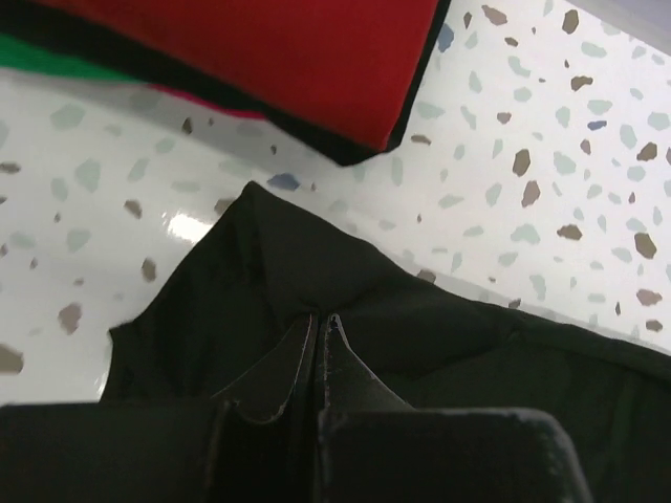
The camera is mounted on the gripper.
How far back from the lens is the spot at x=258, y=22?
0.146 metres
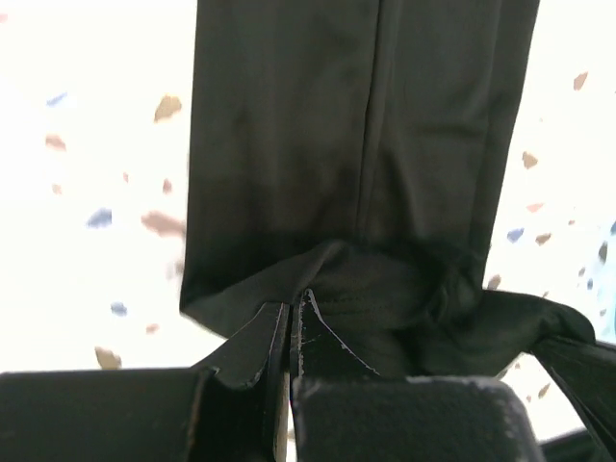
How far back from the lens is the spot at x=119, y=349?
0.204 metres
